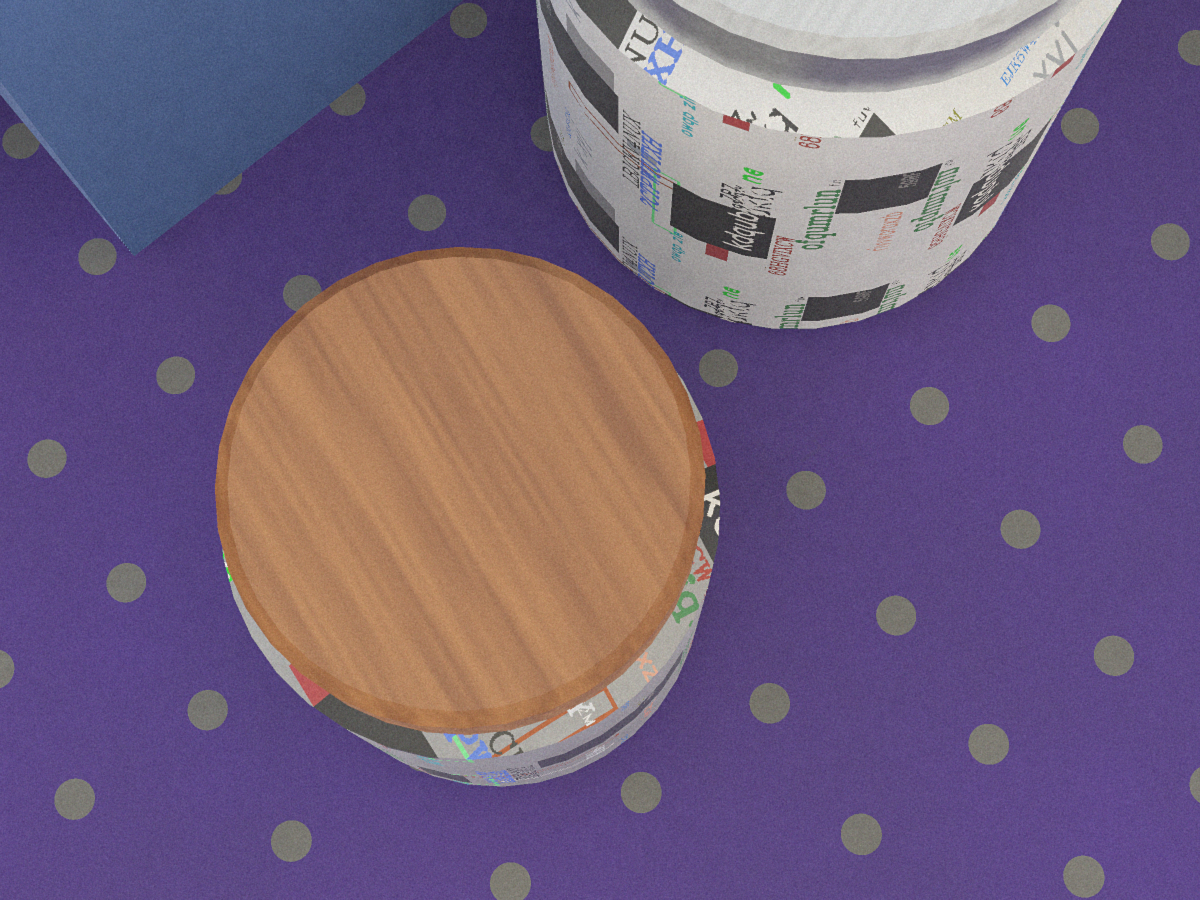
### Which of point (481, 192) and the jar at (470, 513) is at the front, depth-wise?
jar at (470, 513)

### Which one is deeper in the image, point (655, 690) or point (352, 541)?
point (655, 690)

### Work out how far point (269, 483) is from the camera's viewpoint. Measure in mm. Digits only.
265

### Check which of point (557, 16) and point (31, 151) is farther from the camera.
point (31, 151)

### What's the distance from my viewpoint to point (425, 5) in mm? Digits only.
375

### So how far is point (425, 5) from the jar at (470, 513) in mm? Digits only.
143

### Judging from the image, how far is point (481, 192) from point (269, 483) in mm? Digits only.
125

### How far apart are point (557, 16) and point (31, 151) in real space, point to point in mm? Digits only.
131

